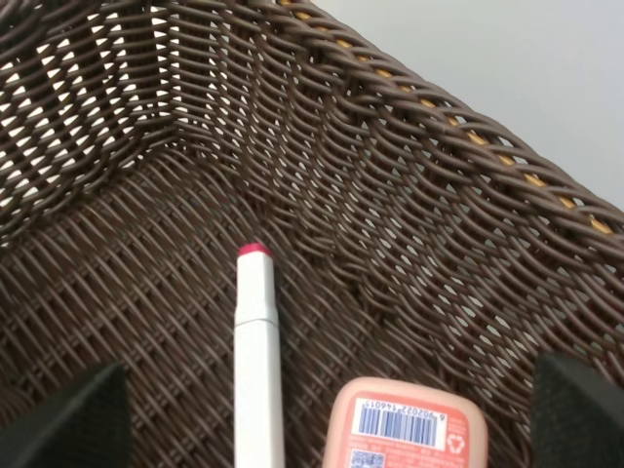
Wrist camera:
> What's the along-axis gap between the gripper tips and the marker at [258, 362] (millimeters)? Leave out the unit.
91
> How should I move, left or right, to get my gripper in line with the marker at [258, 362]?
left
